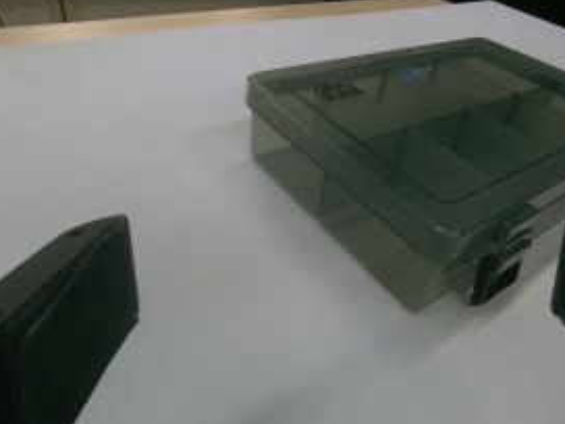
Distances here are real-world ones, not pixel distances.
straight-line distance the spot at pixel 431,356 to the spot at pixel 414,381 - 13 millimetres
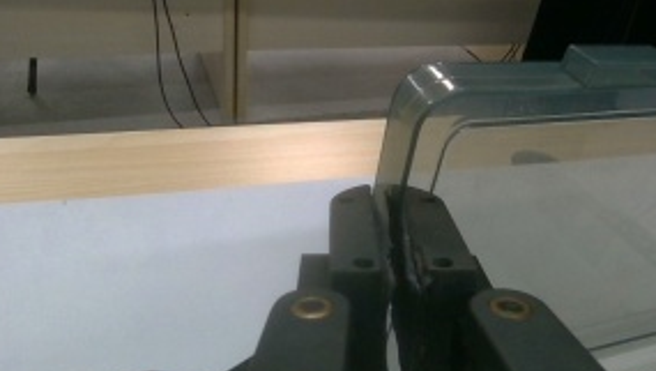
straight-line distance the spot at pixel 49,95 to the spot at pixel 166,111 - 365 millimetres
